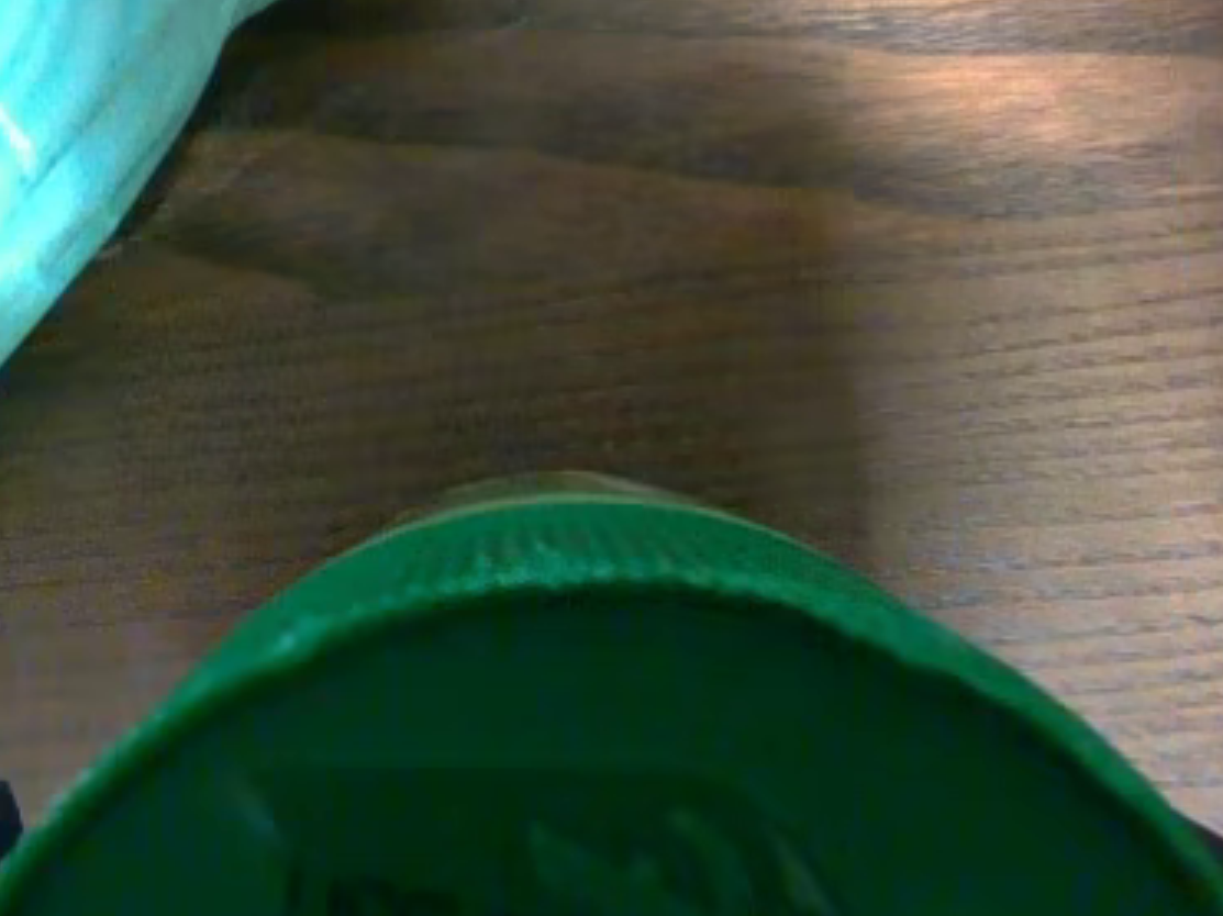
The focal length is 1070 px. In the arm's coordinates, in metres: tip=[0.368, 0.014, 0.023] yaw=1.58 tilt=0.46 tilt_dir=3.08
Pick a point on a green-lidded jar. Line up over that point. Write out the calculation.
Green-lidded jar: pixel (585, 792)
Going straight down, the gripper lands at: (528, 749)
Error right in the picture: about 0.001 m
Error up in the picture: about 0.016 m (measured in the arm's xy plane; from this camera angle, the point appears below the landing spot)
Picture right, in the arm's axes = (cos(yaw), sin(yaw)) = (cos(1.58), sin(1.58)) = (-0.009, 1.000)
Picture up, in the arm's axes = (-sin(yaw), cos(yaw)) = (-1.000, -0.009)
Move = error right * picture right + error up * picture up = 0.001 * (-0.009, 1.000) + 0.016 * (-1.000, -0.009) = (-0.016, 0.001) m
Target = tip + move = (0.368, 0.014) + (-0.016, 0.001) = (0.352, 0.015) m
Distance to move = sqrt((-0.016)^2 + 0.001^2) = 0.016 m
Lined up to begin with (within 0.02 m)? 0.016 < 0.02, so yes
